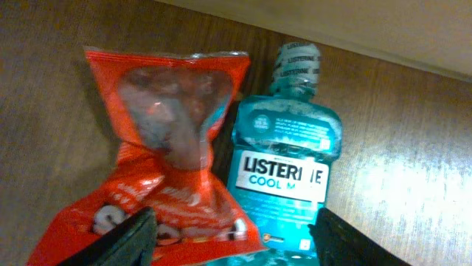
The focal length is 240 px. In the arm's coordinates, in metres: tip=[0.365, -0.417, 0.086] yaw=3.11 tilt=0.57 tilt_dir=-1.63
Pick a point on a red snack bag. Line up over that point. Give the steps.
Red snack bag: at (167, 93)
Spot straight below the gripper: (232, 203)
Gap right in the image ≈ -0.042 m
Gap up in the image ≈ 0.066 m
Image right, in the arm's axes = (cos(yaw), sin(yaw)) = (cos(3.11), sin(3.11)) = (-1.000, 0.032)
Image up, in the arm's axes = (-sin(yaw), cos(yaw)) = (-0.032, -1.000)
Move = gap right × image right + gap up × image up = -0.042 × (-1.000, 0.032) + 0.066 × (-0.032, -1.000) = (0.040, -0.067) m
Goal = tip + move = (0.365, -0.417) + (0.040, -0.067) = (0.405, -0.484) m
Distance to move = √(0.040² + (-0.067)²) = 0.078 m
Already lined up (within 0.02 m)? 0.078 ≥ 0.02, so no
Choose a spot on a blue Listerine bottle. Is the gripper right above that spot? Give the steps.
Blue Listerine bottle: at (287, 131)
Spot straight below the gripper: (232, 203)
Gap right in the image ≈ 0.035 m
Gap up in the image ≈ 0.043 m
Image right, in the arm's axes = (cos(yaw), sin(yaw)) = (cos(3.11), sin(3.11)) = (-1.000, 0.032)
Image up, in the arm's axes = (-sin(yaw), cos(yaw)) = (-0.032, -1.000)
Move = gap right × image right + gap up × image up = 0.035 × (-1.000, 0.032) + 0.043 × (-0.032, -1.000) = (-0.036, -0.042) m
Goal = tip + move = (0.365, -0.417) + (-0.036, -0.042) = (0.329, -0.459) m
Distance to move = √((-0.036)² + (-0.042)²) = 0.055 m
Lined up (within 0.02 m)? 0.055 ≥ 0.02, so no
